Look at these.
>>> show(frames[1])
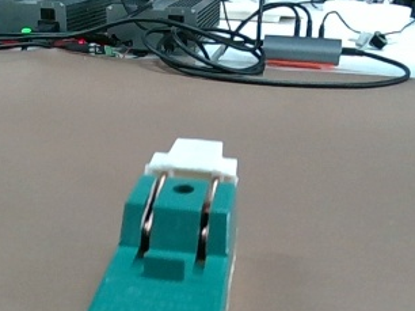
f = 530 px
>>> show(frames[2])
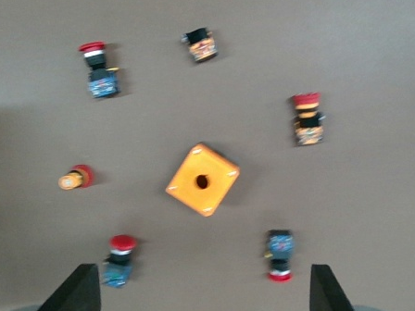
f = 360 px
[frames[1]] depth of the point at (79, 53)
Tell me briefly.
About 67.6 centimeters.
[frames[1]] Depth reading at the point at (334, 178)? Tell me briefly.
Depth: 34.2 centimeters.
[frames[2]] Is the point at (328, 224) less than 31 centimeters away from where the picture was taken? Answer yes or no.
no
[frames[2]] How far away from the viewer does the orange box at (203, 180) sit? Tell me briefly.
The orange box at (203, 180) sits about 51.8 centimeters away.
